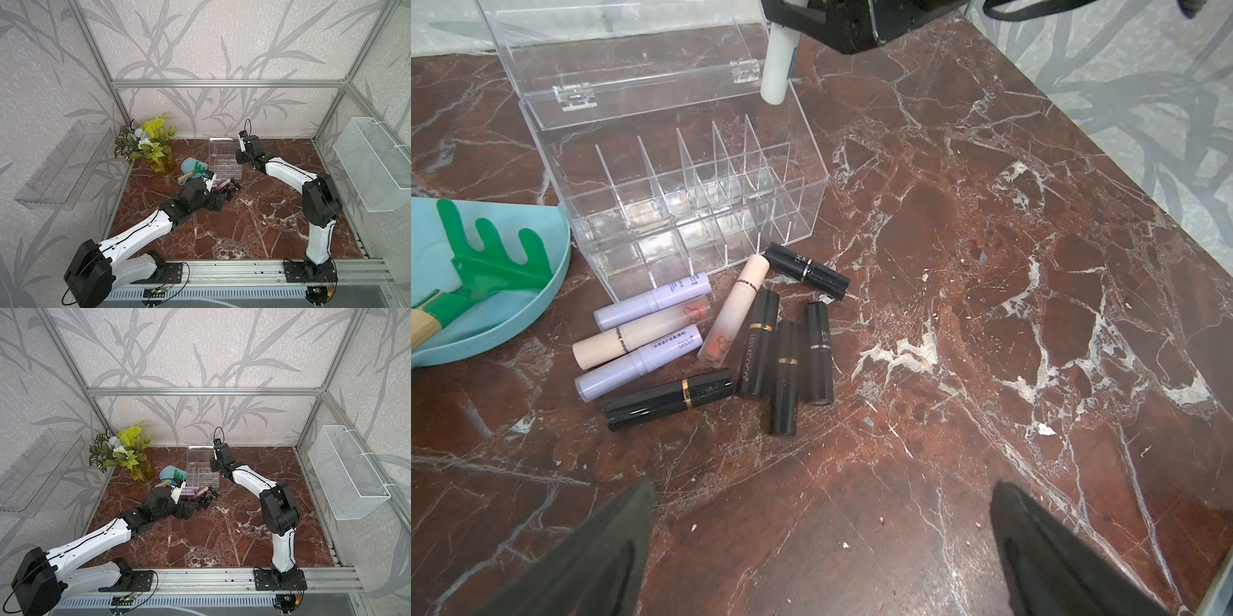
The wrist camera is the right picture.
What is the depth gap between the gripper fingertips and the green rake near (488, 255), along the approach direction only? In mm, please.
about 169 mm
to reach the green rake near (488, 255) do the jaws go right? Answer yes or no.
no
